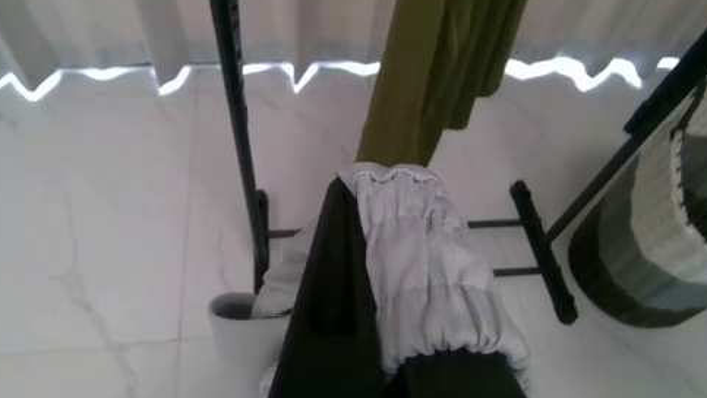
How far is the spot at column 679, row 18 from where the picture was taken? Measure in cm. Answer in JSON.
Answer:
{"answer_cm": 146.3}
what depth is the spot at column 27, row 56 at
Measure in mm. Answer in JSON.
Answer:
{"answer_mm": 1239}
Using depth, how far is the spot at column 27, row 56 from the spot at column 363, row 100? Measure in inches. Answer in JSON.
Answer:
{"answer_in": 37.3}
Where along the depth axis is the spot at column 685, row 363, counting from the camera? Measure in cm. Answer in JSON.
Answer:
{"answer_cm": 111.9}
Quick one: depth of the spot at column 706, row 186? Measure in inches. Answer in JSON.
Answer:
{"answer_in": 47.0}
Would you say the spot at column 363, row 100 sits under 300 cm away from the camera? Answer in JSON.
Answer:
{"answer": true}
